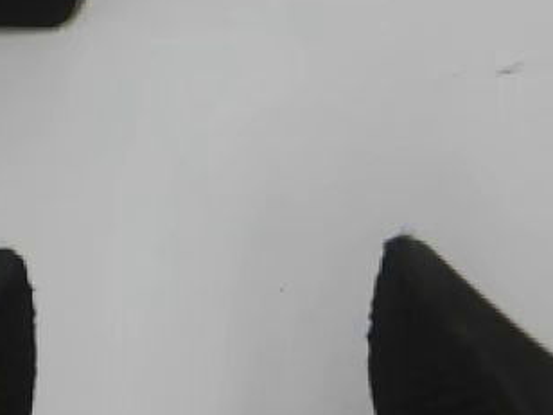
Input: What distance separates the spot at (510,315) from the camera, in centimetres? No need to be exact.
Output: I'd estimate 32 cm.
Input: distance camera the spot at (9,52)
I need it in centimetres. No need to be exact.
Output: About 39 cm from the camera.
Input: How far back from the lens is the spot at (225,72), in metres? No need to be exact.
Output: Somewhere near 0.38 m.
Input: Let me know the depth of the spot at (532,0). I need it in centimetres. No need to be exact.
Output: About 39 cm.
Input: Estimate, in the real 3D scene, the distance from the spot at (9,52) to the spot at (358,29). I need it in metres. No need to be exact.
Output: Close to 0.16 m.
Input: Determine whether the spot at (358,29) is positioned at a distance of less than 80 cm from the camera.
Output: yes
